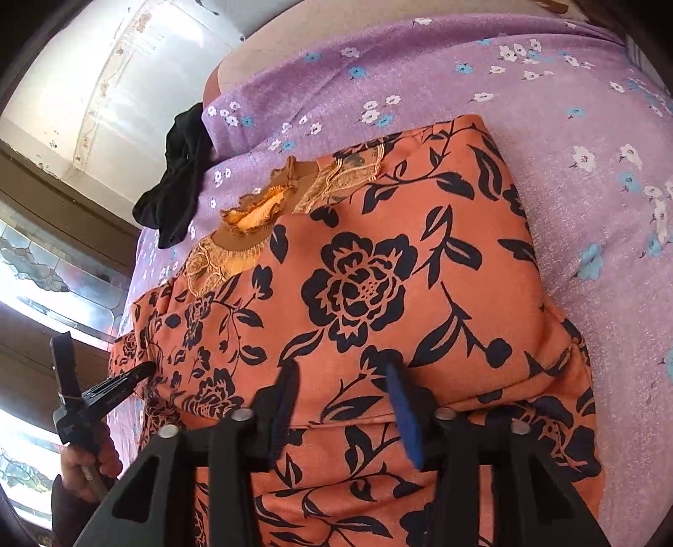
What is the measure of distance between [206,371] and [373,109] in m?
0.330

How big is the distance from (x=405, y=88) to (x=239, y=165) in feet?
0.909

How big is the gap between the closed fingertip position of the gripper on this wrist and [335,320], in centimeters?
3.2

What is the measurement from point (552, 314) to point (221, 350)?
9.03 inches

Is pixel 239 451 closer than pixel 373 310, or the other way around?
pixel 239 451

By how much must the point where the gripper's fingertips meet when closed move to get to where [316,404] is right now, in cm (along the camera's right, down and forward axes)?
(-1.5, 2.4, 0.7)

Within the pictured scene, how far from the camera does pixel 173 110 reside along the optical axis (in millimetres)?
1031

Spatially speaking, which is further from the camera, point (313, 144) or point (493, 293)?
point (313, 144)

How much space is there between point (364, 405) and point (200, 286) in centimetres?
24.7

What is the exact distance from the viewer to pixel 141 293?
49.1cm

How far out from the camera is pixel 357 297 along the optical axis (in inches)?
5.94

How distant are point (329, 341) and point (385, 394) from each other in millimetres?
47

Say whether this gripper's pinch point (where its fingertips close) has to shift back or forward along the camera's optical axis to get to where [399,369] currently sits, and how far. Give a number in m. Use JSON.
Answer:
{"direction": "back", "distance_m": 0.019}

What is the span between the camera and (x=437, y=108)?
193 mm

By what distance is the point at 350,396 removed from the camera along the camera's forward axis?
0.128 metres

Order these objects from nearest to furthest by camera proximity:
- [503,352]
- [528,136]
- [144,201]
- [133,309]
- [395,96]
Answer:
1. [503,352]
2. [528,136]
3. [395,96]
4. [133,309]
5. [144,201]

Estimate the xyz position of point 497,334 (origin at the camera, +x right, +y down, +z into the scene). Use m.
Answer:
(0.068, 0.016, 0.097)

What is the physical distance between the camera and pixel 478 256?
11.2cm

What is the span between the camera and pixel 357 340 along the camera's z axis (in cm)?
14.0

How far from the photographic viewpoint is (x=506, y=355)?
3.63 inches

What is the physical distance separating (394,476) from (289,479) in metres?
0.074

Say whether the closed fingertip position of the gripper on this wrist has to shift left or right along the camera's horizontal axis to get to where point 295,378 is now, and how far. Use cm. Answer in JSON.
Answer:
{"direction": "left", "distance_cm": 2.1}

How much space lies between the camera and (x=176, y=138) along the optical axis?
46.1 centimetres

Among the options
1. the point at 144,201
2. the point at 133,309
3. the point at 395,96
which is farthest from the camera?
the point at 144,201

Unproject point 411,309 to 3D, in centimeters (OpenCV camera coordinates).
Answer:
(3.6, 0.7, 12.8)

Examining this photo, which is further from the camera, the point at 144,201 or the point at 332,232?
the point at 144,201

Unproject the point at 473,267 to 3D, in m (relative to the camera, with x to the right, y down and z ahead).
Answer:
(0.064, -0.014, 0.112)
